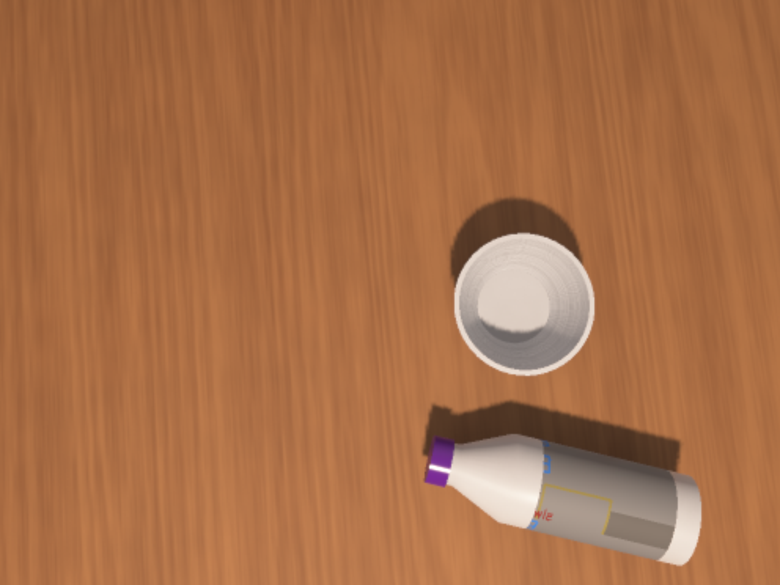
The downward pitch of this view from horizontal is 87 deg.
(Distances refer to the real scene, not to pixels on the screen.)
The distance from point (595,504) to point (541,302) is 13.4 centimeters.
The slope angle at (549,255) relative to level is 70 deg.
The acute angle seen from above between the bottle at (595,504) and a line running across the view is 13 deg.
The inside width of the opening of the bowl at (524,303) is 8.4 centimeters.
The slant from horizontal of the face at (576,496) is 5 deg.
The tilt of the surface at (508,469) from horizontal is 29 deg.
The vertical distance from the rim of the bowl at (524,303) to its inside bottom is 4.2 centimeters.
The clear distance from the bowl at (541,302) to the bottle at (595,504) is 4.2 centimeters.
